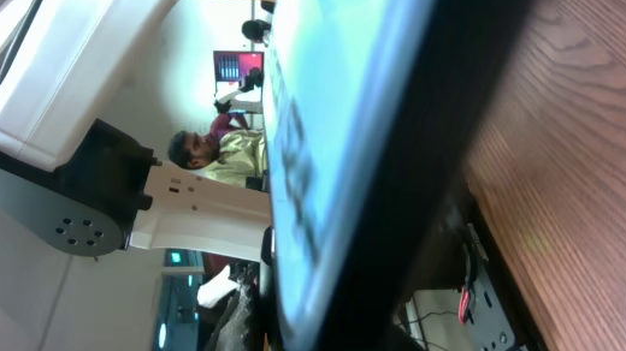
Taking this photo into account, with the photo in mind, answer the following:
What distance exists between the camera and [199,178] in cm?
34.1

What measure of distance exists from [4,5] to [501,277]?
3488mm

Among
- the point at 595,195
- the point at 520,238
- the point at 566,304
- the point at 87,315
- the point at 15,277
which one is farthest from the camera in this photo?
the point at 87,315

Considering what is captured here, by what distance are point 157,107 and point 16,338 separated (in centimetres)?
230.1

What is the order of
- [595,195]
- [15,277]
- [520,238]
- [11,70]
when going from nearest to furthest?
[11,70]
[595,195]
[520,238]
[15,277]

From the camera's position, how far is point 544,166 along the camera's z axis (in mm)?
356

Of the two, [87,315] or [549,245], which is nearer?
[549,245]

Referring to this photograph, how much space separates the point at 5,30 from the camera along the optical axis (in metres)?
2.533

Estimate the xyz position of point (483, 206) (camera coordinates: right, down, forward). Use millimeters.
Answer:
(187, 34, 446)

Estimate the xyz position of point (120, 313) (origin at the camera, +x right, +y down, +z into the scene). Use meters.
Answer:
(-1.931, 1.387, 3.814)

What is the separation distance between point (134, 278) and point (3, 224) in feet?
4.688

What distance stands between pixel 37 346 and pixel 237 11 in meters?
3.477

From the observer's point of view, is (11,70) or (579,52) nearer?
(11,70)

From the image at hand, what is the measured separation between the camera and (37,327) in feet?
10.870

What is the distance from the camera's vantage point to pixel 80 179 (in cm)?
26.5

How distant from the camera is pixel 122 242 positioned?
0.918 feet

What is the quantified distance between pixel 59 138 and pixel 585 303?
0.397 m

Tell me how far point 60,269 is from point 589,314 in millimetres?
4496

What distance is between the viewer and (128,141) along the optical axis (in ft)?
1.037

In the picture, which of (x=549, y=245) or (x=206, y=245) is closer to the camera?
(x=206, y=245)

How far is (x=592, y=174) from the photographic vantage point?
309 mm

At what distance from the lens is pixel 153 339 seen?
151.95 inches

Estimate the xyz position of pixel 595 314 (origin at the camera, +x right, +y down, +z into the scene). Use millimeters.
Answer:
(209, 103, 308)
